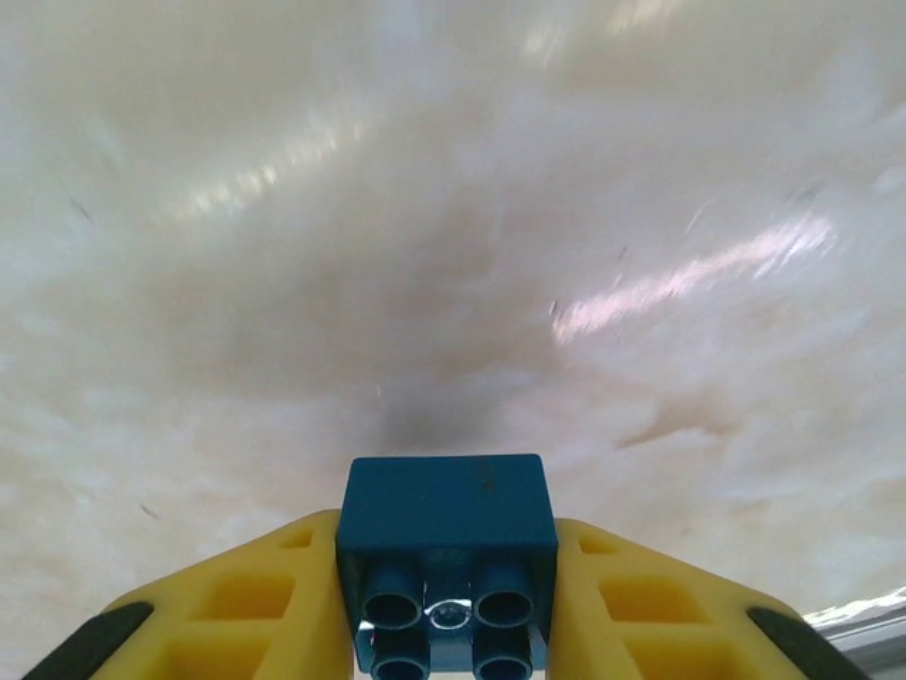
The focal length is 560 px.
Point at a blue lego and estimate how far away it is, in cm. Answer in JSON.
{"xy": [448, 539], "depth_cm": 7.7}
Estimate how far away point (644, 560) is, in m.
0.075
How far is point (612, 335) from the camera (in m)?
0.116
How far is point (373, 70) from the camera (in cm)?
9.4
